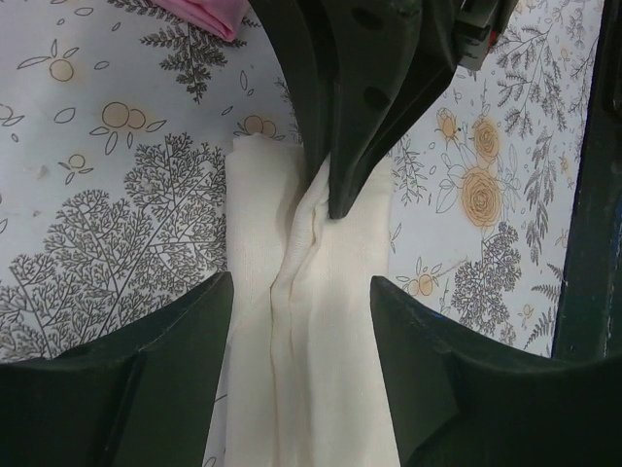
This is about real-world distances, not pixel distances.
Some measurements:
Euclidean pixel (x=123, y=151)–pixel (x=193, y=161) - 0.028 metres
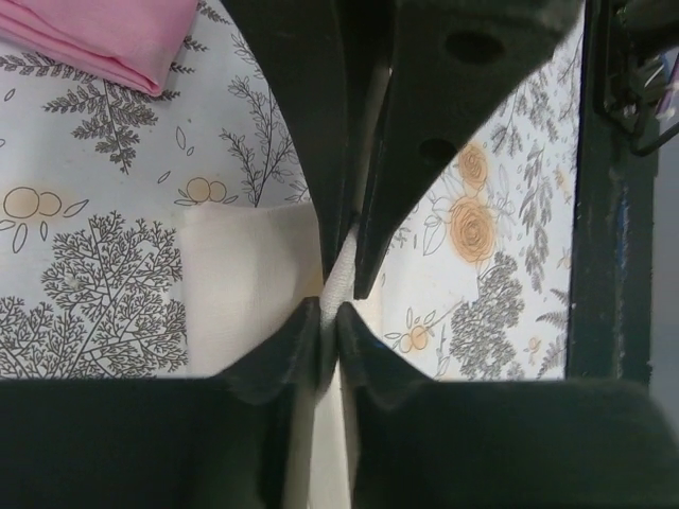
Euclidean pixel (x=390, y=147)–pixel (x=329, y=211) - 0.032 metres
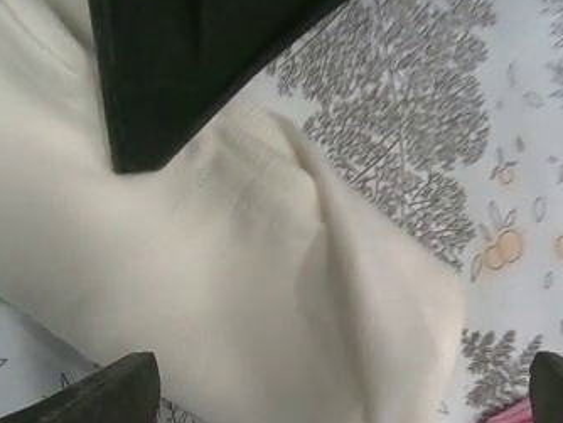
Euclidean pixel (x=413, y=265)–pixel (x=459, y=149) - 0.050 metres
